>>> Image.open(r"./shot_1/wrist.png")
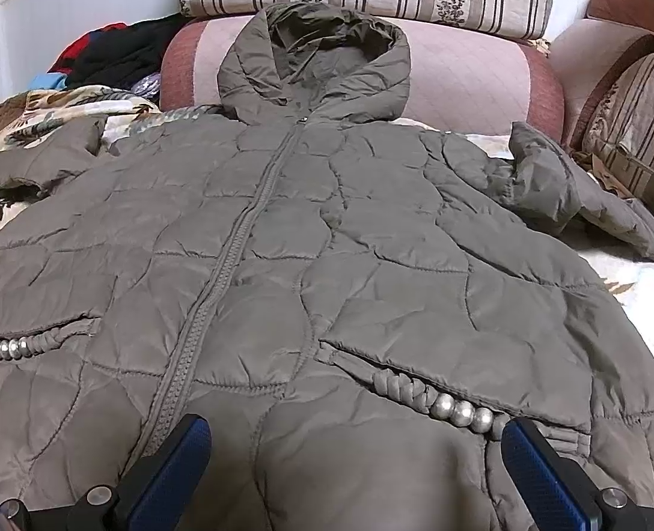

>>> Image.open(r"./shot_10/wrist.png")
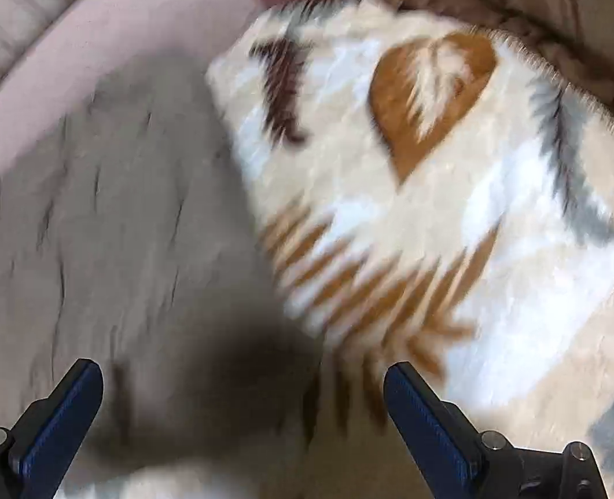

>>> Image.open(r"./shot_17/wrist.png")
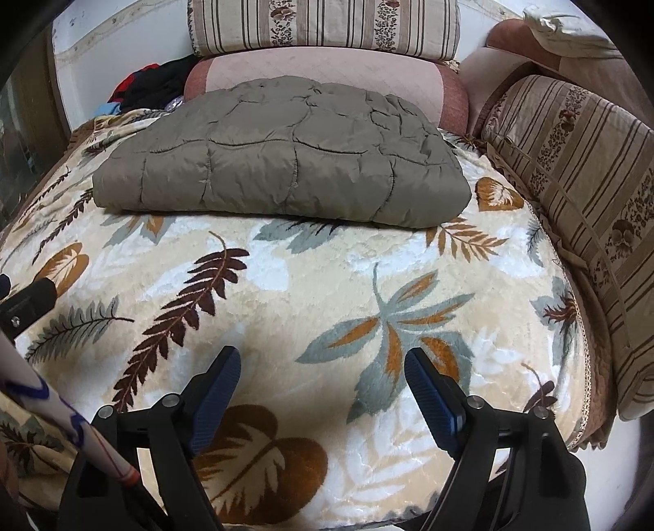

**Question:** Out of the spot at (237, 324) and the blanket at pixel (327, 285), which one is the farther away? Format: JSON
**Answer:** {"result": "blanket at pixel (327, 285)"}

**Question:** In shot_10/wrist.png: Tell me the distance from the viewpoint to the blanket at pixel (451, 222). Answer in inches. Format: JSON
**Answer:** {"result_in": 8.2}

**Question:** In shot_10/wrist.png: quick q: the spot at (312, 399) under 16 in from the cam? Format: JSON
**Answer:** {"result": true}

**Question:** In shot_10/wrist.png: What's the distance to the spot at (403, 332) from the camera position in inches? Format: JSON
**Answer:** {"result_in": 7.4}

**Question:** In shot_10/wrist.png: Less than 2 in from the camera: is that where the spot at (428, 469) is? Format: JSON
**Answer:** {"result": false}

